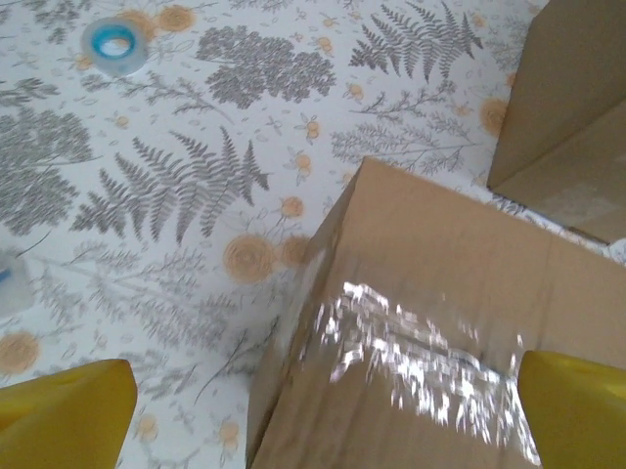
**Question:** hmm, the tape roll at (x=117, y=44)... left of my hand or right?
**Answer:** left

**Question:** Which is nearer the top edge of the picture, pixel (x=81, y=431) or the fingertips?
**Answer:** the fingertips

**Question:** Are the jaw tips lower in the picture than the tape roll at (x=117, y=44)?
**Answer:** yes

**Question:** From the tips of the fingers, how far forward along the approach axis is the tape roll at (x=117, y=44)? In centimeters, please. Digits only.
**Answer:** 30.3

